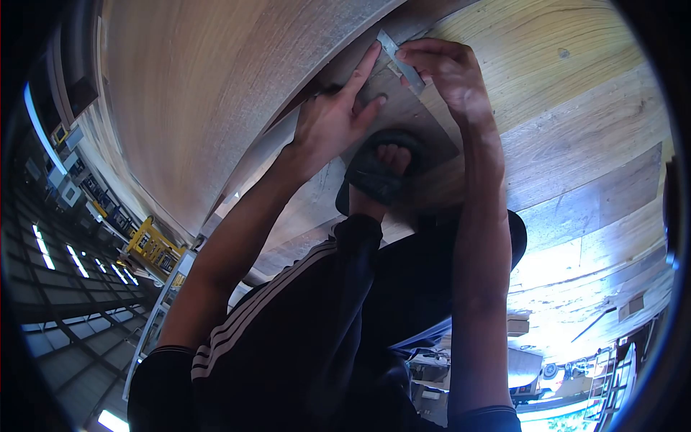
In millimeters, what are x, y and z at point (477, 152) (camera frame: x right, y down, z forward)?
(161, -72, 224)

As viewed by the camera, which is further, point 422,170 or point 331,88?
point 422,170

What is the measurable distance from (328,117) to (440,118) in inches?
7.42

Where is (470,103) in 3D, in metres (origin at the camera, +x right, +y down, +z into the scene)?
(0.140, -0.121, 0.193)

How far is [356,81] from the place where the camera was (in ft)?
0.826

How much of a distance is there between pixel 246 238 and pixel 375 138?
27.4 cm

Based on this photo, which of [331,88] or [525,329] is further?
[525,329]

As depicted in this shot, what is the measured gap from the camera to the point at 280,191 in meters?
0.309

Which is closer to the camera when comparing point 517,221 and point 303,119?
point 303,119

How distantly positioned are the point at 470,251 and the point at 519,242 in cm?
19.1

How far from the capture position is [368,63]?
0.785 ft

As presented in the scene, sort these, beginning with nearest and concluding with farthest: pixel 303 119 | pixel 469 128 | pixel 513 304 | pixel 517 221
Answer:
pixel 469 128
pixel 303 119
pixel 517 221
pixel 513 304

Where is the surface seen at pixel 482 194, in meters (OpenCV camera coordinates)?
(0.173, -0.024, 0.236)

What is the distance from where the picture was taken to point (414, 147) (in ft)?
1.190

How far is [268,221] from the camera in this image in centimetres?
32.2

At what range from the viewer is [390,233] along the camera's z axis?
618 millimetres

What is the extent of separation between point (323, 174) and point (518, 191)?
17.69 inches

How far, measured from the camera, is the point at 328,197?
59.2 cm

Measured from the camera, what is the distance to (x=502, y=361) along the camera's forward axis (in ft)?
0.574

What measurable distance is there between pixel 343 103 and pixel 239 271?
0.943ft

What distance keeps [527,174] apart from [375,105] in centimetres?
32.1

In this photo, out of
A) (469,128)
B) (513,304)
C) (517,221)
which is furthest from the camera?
(513,304)

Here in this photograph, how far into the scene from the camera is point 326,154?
30.4 cm
